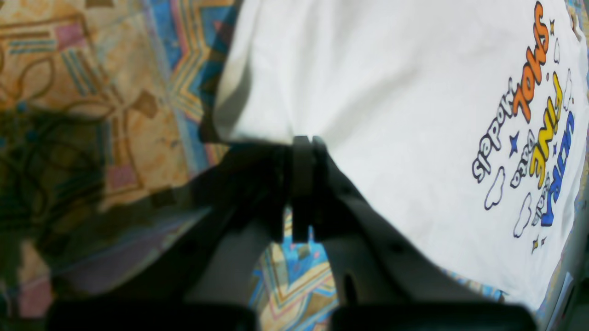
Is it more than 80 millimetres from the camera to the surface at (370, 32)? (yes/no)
Yes
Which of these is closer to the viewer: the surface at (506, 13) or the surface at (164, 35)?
That's the surface at (164, 35).
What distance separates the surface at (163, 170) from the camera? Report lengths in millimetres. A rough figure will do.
Depth: 92 millimetres.
